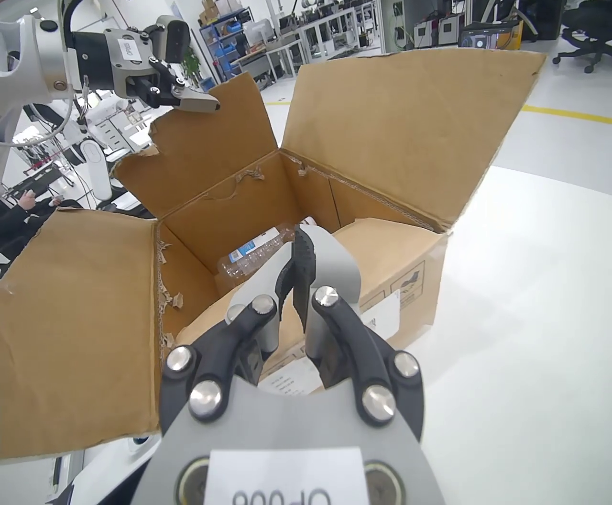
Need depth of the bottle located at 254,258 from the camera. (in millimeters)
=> about 373 millimeters
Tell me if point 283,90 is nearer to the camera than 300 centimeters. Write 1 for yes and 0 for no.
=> 0
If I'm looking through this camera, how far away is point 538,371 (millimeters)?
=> about 205 millimeters
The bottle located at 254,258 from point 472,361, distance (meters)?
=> about 0.312 meters
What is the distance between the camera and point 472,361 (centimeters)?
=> about 23.3 centimeters
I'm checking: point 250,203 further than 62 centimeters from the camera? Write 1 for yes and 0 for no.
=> 0
